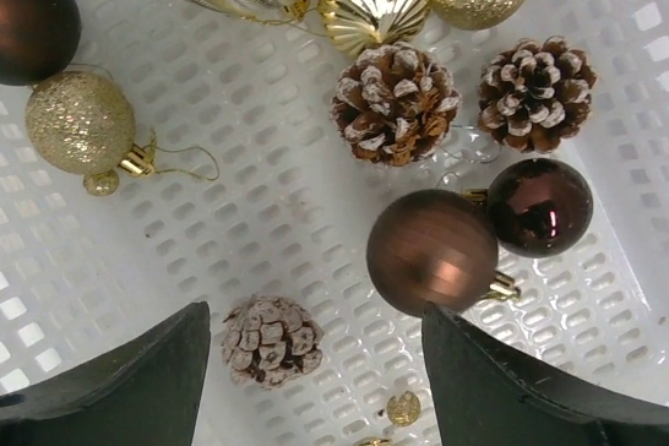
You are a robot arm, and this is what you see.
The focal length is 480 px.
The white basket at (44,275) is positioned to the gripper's left.
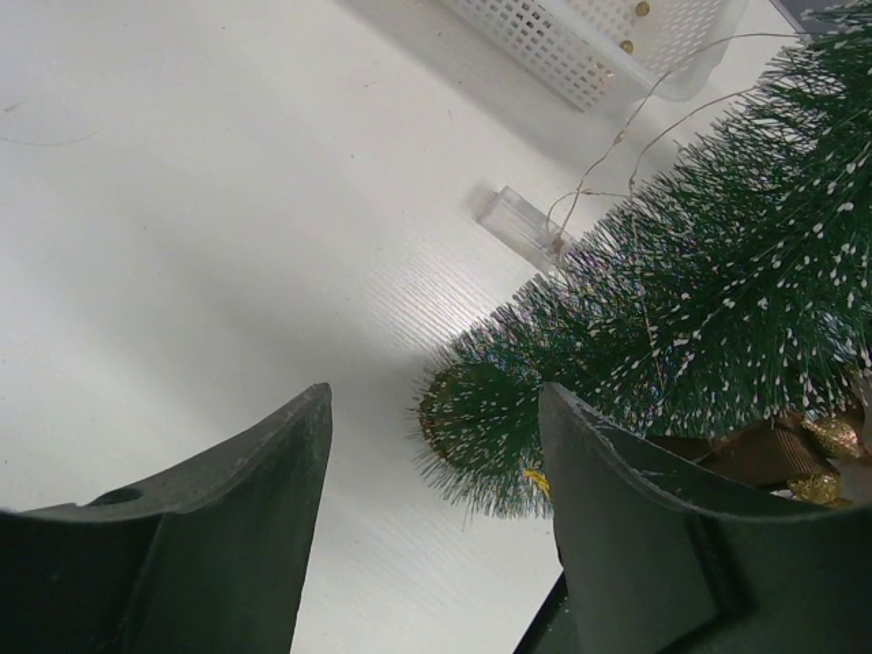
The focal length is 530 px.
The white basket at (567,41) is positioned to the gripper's right.
